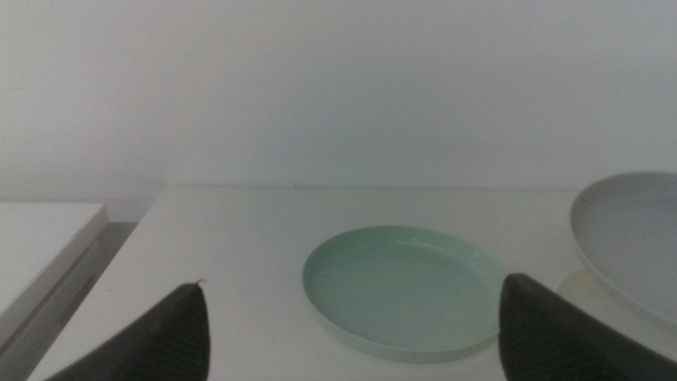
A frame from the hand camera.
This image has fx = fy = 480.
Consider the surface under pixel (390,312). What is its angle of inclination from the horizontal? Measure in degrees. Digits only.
0
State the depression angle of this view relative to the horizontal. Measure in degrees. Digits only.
25
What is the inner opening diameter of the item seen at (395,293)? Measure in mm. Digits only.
176
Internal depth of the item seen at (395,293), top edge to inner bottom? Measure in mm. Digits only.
15
